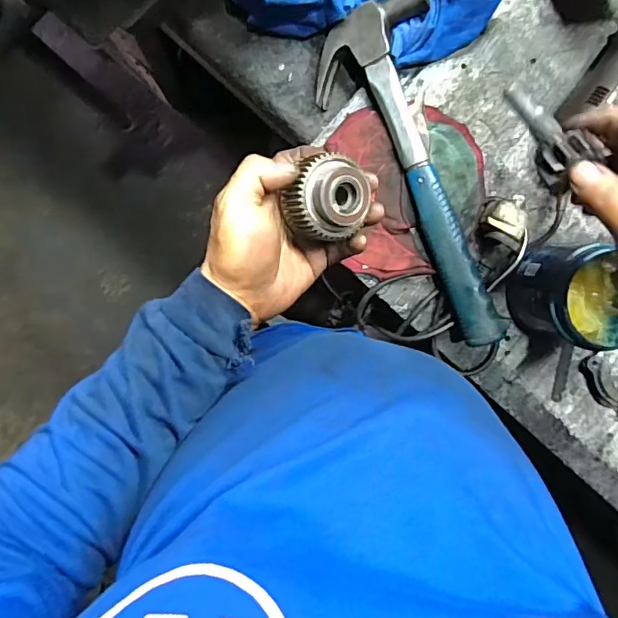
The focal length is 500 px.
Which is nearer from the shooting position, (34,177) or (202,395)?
(202,395)

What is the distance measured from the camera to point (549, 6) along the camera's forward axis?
0.472m

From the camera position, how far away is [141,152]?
1306 mm

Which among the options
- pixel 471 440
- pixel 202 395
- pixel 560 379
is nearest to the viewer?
pixel 471 440

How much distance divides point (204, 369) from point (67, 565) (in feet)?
0.473

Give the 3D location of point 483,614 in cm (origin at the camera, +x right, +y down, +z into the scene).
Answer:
(7.7, 13.4, 23.0)

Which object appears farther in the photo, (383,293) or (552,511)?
(383,293)

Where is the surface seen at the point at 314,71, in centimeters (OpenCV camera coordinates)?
(0.6, -24.2, 49.4)

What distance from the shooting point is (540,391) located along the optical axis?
52.6cm

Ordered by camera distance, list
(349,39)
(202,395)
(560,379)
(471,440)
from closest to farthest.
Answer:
(471,440) → (202,395) → (349,39) → (560,379)

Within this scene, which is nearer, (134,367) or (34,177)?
(134,367)

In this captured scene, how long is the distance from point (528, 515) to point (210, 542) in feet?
0.614

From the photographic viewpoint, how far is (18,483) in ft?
1.072

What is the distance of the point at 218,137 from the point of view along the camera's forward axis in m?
1.170

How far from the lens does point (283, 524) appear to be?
0.247 m

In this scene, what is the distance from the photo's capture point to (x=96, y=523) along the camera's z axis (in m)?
0.337

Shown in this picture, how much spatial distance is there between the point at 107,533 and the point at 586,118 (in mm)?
404

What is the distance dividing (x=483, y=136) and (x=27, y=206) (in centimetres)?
125.5

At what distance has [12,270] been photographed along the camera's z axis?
1339 millimetres

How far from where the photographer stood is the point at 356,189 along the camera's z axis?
0.350 meters

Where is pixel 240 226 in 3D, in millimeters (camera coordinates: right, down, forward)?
(-45, -55, 330)

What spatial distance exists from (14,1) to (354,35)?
28.1 cm

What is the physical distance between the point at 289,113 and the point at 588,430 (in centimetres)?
45.6
